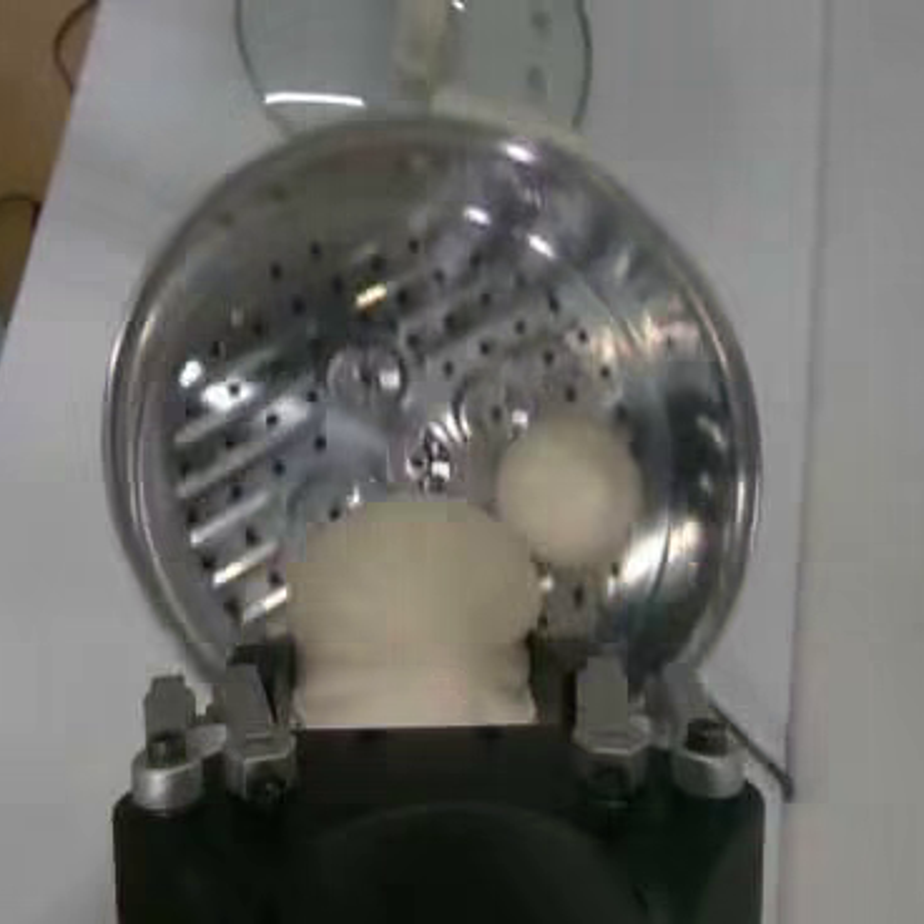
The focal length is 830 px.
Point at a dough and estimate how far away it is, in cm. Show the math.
Location: (568, 470)
Endpoints: (521, 438), (627, 544)
Apparent size = sqrt((627 - 521)^2 + (544 - 438)^2) = 150 px
True size: about 7.4 cm
Depth = focal length * true size / apparent size = 830 * 7.4 / 150 = 40.9 cm
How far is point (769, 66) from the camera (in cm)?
68.7
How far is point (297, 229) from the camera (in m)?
0.44
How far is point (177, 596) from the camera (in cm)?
38.7
